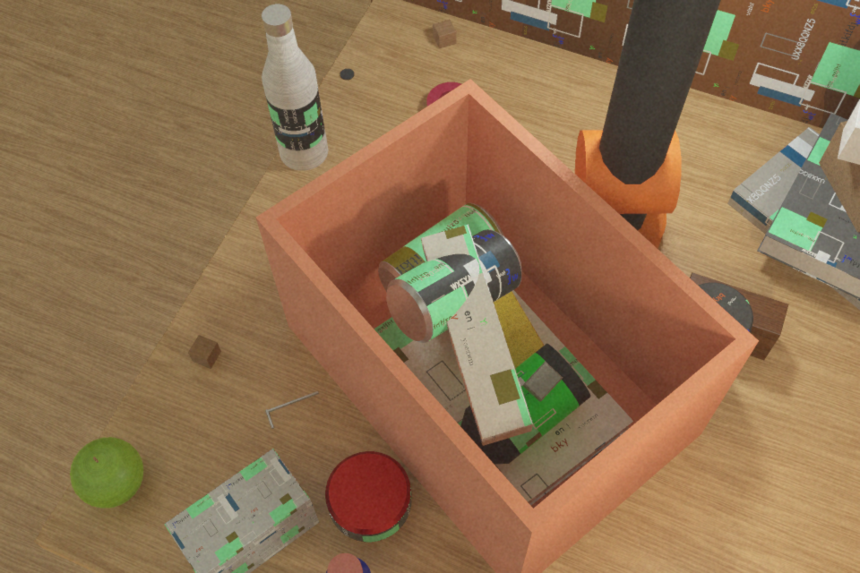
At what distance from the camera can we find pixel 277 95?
3.598 feet

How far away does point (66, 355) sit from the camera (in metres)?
2.085

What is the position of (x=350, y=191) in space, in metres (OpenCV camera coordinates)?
(-0.077, -0.093, 0.970)

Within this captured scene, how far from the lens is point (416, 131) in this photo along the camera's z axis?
0.972m

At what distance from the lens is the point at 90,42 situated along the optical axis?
251.9 centimetres

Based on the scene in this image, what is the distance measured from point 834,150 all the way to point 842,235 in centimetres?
9.4

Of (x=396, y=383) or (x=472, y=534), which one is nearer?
(x=396, y=383)

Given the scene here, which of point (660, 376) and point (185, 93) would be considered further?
point (185, 93)

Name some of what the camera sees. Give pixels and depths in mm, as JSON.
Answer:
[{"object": "block", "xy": [204, 352], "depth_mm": 1070}]

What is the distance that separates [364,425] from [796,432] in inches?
17.84

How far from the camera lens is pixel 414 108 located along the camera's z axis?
126.0 centimetres

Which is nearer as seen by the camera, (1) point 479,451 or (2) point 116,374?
(1) point 479,451

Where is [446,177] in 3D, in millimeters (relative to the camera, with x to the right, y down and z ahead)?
(18, -118, 1081)

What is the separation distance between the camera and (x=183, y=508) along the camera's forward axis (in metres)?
1.009

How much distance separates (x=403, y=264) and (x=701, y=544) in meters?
0.405

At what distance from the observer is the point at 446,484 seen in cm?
92.1

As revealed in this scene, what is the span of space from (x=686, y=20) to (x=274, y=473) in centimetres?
54.8

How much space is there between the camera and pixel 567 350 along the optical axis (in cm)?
106.0
